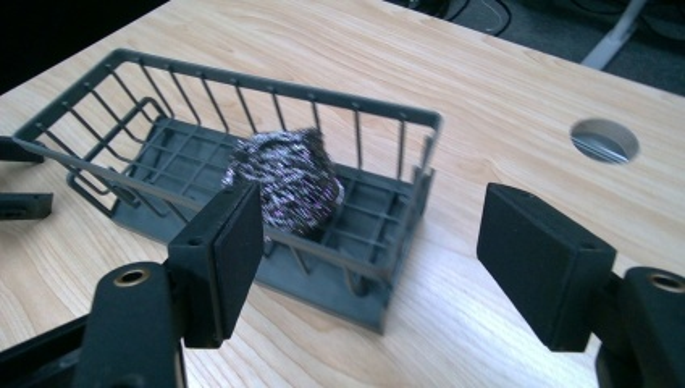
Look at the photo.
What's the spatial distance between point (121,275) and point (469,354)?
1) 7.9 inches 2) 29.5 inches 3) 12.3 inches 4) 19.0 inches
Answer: 1
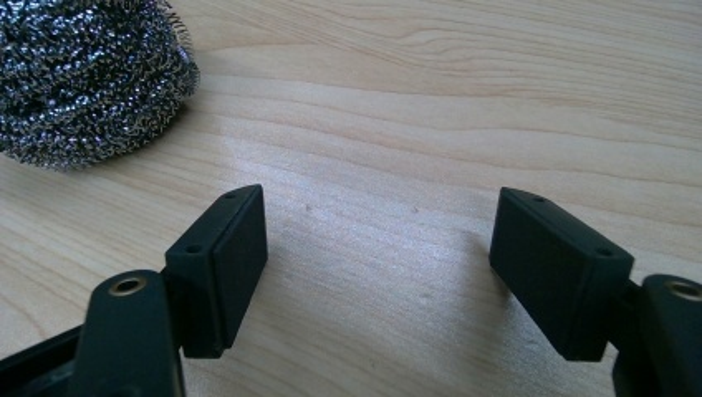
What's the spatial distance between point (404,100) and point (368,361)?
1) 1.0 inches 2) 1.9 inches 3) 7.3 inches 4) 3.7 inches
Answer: 4
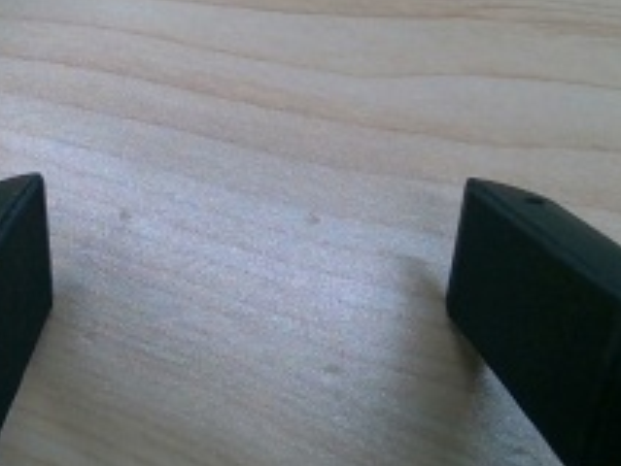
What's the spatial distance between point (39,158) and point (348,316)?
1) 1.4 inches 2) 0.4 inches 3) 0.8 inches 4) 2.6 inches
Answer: 4
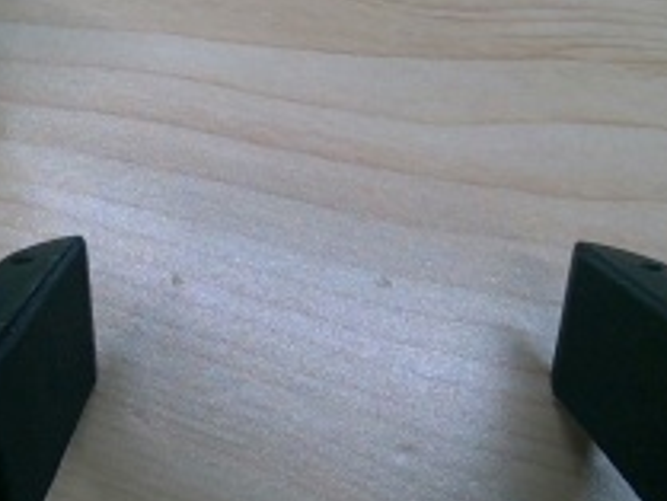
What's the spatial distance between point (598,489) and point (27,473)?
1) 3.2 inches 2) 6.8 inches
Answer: 1
